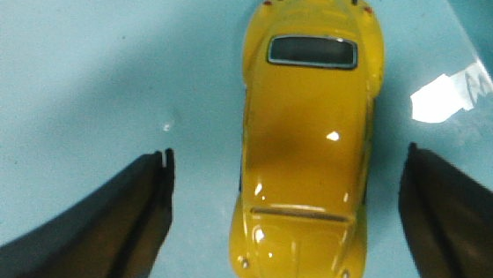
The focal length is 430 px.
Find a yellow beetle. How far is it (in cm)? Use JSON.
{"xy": [313, 50], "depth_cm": 12.9}
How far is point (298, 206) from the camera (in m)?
0.128
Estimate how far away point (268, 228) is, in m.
0.134
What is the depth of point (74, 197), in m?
0.177
